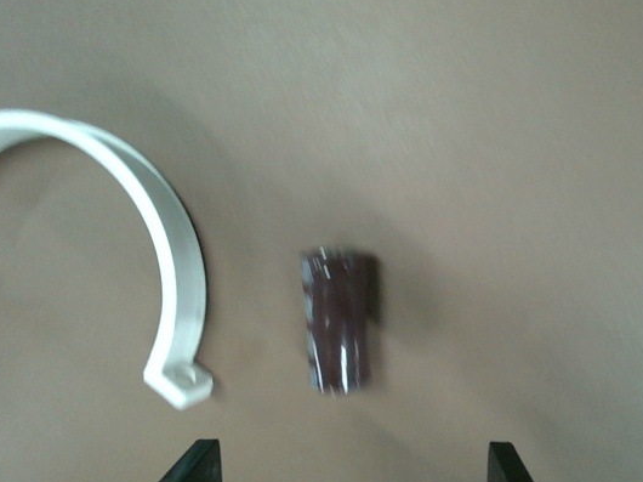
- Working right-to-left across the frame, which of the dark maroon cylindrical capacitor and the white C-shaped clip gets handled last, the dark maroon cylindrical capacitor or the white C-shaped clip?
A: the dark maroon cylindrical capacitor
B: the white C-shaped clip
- B: the white C-shaped clip
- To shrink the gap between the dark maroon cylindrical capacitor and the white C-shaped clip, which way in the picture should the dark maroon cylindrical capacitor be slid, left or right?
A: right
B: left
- B: left
